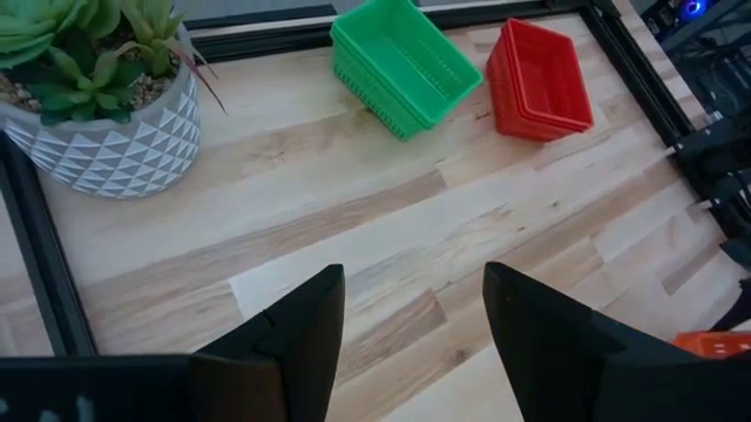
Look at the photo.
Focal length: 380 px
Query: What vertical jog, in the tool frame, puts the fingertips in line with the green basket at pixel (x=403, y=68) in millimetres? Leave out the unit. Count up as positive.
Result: +67
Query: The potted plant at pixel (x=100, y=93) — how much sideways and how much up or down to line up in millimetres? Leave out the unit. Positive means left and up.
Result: (+183, +47)
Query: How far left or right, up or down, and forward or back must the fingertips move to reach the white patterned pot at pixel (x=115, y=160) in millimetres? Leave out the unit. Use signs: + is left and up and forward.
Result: (+200, +0, +170)
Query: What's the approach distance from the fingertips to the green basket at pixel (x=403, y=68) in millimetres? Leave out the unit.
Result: 432
